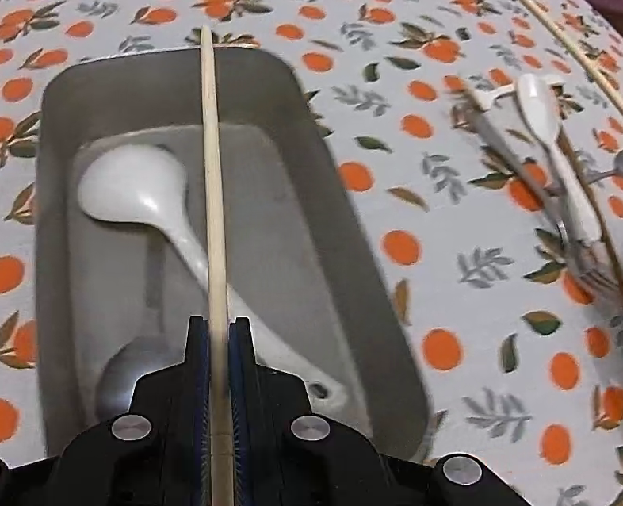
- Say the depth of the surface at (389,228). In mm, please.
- 256 millimeters
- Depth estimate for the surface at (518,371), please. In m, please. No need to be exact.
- 0.23 meters
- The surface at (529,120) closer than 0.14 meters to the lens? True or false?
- False
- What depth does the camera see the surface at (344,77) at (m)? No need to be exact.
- 0.32 meters
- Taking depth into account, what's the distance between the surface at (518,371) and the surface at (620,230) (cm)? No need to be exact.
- 15 centimeters
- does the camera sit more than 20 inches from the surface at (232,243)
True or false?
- False
